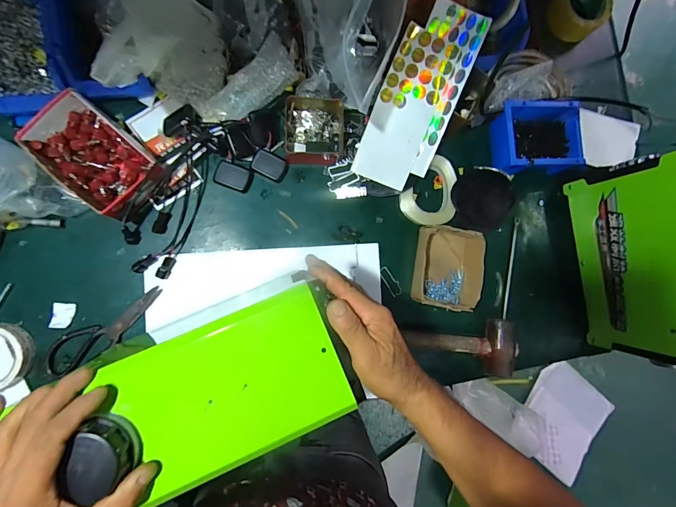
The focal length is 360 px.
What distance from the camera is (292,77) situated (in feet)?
1.895

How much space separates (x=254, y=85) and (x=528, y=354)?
68.0cm

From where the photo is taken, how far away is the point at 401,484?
134.0 cm

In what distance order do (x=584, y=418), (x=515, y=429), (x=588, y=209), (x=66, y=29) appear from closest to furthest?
(x=66, y=29)
(x=588, y=209)
(x=515, y=429)
(x=584, y=418)

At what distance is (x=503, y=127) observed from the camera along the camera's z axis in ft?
2.062

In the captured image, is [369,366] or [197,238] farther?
[197,238]

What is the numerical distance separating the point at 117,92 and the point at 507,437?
1341 millimetres

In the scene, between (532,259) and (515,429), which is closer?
(532,259)

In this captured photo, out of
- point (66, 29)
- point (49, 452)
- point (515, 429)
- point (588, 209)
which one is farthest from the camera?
point (515, 429)

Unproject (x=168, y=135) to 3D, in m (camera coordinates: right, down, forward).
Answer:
(-0.284, -0.199, 0.613)

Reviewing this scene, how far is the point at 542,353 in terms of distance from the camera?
2.237 ft

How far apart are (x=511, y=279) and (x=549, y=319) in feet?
0.355

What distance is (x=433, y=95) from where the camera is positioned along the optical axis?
1.953 feet

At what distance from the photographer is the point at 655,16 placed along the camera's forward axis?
1.414 m

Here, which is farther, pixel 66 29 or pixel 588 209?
pixel 588 209

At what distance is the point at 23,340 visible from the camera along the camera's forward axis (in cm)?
56.1

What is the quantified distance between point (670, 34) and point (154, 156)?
6.409 feet

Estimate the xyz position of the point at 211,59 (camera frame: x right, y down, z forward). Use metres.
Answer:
(-0.202, -0.311, 0.582)

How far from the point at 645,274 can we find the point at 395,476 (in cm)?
116.1

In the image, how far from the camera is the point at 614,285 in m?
0.598

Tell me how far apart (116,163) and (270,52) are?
0.311 m

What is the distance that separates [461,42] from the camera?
1.893 ft

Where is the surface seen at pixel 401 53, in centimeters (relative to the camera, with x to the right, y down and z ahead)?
(10.1, -31.8, 57.0)
